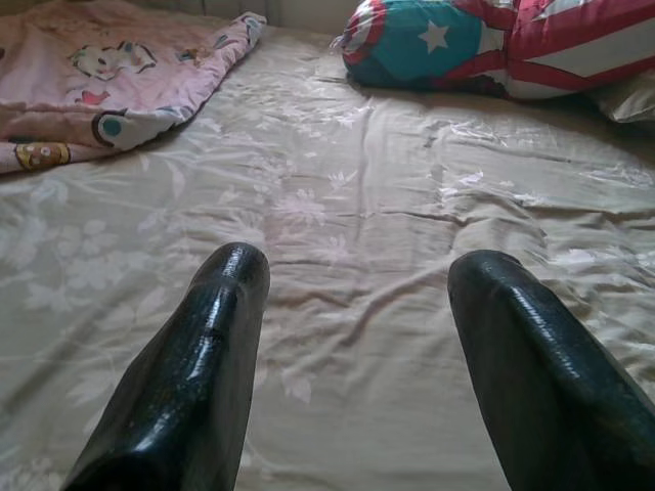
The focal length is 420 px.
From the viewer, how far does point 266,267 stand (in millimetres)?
106

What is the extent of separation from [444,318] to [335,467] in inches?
8.58

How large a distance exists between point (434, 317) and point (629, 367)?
223mm

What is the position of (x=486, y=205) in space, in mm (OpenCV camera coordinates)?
(266, -67, 686)

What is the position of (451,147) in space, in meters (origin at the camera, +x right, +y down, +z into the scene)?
(0.248, -0.194, 0.820)

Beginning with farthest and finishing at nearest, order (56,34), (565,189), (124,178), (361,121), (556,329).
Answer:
(56,34), (361,121), (565,189), (124,178), (556,329)

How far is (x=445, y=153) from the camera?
0.80 m

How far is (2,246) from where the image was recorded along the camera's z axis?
0.50m

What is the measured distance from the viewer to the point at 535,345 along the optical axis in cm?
6.6

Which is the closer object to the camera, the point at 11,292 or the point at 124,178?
the point at 11,292

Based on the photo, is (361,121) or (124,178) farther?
(361,121)

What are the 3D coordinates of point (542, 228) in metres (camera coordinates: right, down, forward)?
(0.345, -0.026, 0.654)

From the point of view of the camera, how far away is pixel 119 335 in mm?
426

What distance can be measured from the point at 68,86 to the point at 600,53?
3.557 feet

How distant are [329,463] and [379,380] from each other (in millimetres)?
98

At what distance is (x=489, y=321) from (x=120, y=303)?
46.0 cm

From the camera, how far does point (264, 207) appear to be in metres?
0.62

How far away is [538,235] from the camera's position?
2.096 ft

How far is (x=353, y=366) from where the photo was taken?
0.43m

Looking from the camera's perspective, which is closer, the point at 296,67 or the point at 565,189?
the point at 565,189

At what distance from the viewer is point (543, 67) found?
3.015ft

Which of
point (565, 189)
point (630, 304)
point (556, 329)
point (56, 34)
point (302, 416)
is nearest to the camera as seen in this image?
point (556, 329)

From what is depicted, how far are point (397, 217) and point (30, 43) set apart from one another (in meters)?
0.92
